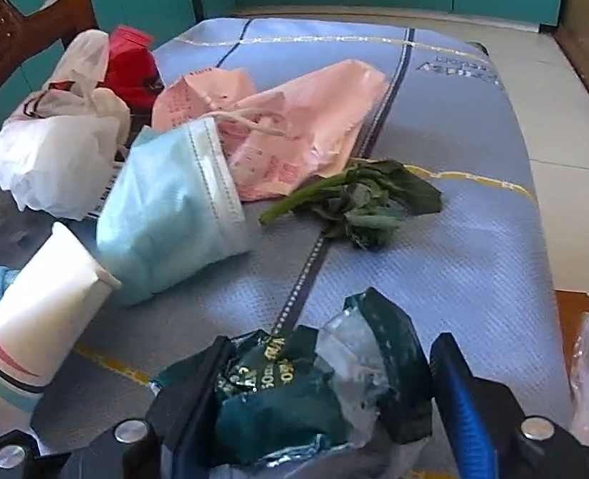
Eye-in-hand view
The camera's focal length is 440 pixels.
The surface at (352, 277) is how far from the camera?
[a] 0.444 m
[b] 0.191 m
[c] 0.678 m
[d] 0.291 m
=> b
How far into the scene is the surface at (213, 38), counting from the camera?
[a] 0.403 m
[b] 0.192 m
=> a
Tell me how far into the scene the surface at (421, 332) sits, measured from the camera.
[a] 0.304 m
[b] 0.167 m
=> b
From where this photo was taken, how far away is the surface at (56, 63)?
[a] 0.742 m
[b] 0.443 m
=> a
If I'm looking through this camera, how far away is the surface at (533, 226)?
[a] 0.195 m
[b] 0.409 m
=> a
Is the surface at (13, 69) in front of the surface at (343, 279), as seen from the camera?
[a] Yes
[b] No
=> b
